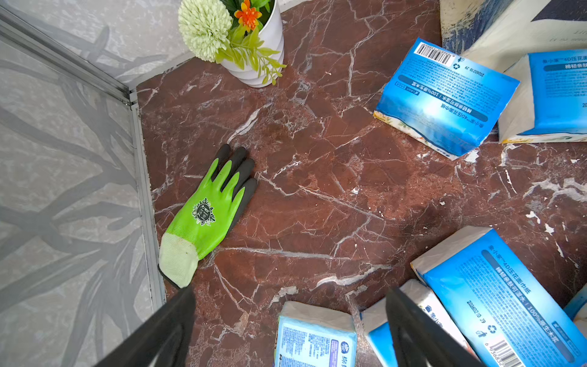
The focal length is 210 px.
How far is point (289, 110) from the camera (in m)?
0.37
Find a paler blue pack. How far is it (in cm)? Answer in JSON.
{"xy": [445, 98], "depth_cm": 25.4}
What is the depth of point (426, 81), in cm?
26.1
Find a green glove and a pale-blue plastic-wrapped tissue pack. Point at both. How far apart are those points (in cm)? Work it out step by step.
Green glove: at (208, 216), depth ≈ 35.4 cm
Pale-blue plastic-wrapped tissue pack: at (316, 334), depth ≈ 25.5 cm
Offset across the image ≈ 21.2 cm
Depth offset = 35.4 - 25.5 = 9.9 cm
Distance = sqrt(offset across the image^2 + depth offset^2) = sqrt(21.2^2 + 9.9^2) = 23.4 cm
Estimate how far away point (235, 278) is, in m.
0.35
